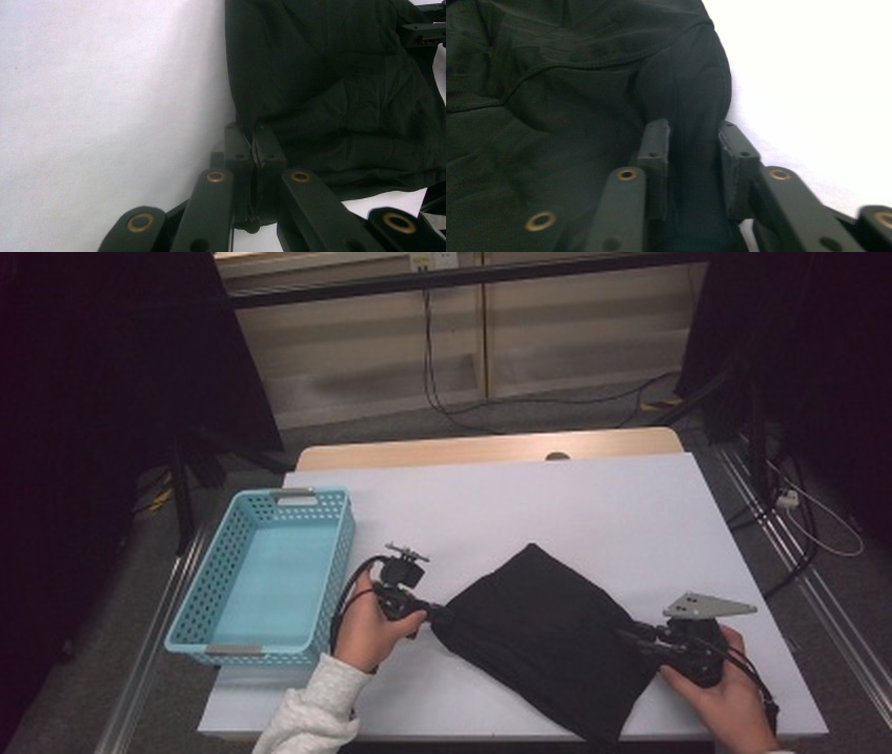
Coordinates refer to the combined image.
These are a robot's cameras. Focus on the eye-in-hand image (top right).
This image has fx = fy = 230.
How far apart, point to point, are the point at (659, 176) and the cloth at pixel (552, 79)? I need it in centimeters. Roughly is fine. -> 11
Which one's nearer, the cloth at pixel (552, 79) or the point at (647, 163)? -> point at (647, 163)
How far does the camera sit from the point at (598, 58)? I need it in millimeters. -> 145
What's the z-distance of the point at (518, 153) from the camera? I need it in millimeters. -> 125
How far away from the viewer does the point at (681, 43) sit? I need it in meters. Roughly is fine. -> 0.12
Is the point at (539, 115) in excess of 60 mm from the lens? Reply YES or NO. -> YES
